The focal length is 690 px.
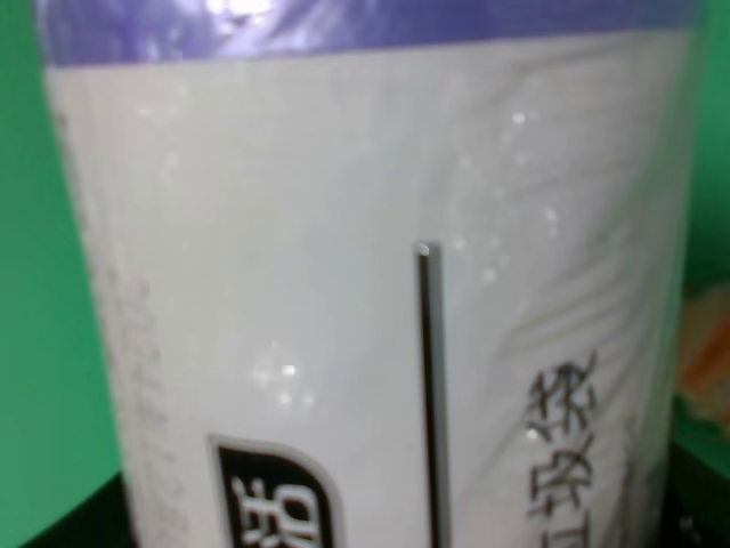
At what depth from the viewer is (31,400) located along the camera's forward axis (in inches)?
13.01

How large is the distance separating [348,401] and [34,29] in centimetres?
33.1

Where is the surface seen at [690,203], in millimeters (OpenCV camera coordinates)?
(135, -32, 296)

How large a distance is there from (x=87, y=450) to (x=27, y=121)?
0.16 meters

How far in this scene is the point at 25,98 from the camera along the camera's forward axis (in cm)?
33.4

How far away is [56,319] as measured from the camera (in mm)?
330

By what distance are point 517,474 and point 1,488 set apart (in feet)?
1.08

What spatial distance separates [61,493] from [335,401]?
0.30 metres

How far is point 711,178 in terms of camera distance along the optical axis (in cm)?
29.5

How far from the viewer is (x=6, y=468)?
331mm

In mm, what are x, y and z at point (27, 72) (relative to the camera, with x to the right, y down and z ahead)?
(-164, -98, 334)

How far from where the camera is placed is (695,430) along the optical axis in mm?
294

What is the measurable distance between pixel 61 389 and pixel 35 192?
9.4 centimetres

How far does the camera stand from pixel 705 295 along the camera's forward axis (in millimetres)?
285

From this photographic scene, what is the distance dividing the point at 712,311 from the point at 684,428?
5.3cm

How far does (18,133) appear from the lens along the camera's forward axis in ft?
1.10

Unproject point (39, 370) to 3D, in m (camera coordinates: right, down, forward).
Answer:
(-0.157, 0.043, 0.330)

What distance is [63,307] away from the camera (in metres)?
0.33
